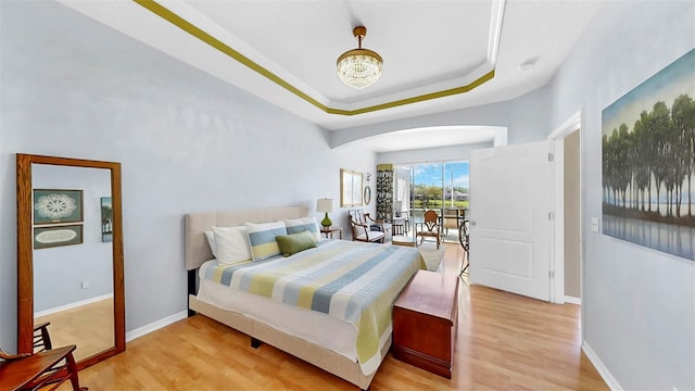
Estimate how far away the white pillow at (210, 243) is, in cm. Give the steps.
Endpoints: (207, 230), (216, 258)
Actual size ≈ 33.2 cm
Size in pixels = sqrt((216 - 207)^2 + (258 - 230)^2) = 29 px
Focal length ≈ 240 px
Distance from the camera = focal length * actual size / size in pixels = 240 * 33.2 / 29 = 274.8 cm
